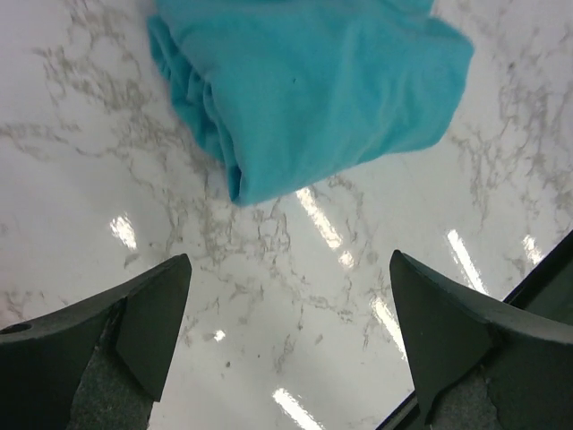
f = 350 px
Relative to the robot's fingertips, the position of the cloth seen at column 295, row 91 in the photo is higher.
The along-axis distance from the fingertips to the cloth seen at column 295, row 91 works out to 12.4 cm.
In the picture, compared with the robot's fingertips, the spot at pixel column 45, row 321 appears lower.
